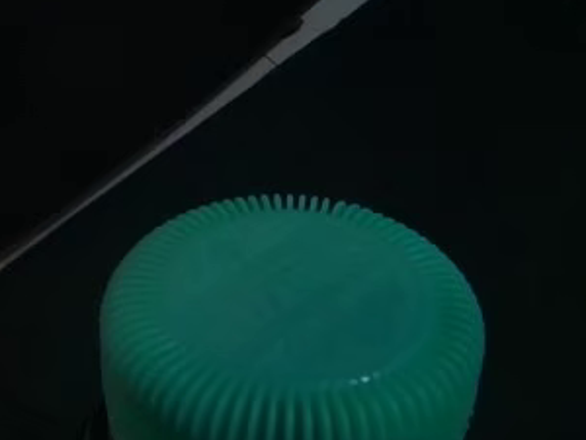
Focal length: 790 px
the ribbed green cap at pixel <290, 372> depth value: 6.4 centimeters
distance pixel <170, 173> to the ribbed green cap at pixel <290, 372>: 58.1 centimeters
spatial distance pixel <174, 382> to pixel <32, 264>: 55.2 centimeters
